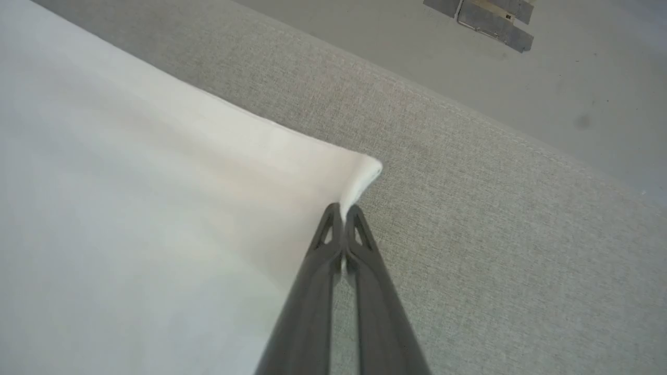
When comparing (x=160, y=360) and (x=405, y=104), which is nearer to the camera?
(x=160, y=360)

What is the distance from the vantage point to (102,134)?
0.462 feet

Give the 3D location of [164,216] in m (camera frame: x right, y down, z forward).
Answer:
(-0.092, 0.016, 0.137)

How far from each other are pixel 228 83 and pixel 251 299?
122mm

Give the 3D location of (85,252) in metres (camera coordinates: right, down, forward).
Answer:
(-0.131, 0.034, 0.130)

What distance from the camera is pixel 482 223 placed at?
152 millimetres

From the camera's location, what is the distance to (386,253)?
0.143 metres

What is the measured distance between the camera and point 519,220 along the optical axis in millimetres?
156

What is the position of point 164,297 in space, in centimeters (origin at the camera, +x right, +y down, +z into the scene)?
(-8.7, 5.7, 12.9)

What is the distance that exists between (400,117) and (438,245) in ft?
0.264

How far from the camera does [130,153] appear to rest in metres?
0.140

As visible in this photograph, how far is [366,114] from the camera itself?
15.7 cm

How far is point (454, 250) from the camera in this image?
0.148 metres

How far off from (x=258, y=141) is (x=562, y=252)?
198mm

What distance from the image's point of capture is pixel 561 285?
0.153 metres

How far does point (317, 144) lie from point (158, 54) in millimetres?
111

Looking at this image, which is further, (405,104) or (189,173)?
(405,104)

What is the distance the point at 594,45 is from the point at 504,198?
71.5 centimetres

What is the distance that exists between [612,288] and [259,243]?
0.733ft

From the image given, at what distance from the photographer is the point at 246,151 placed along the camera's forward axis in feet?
0.469
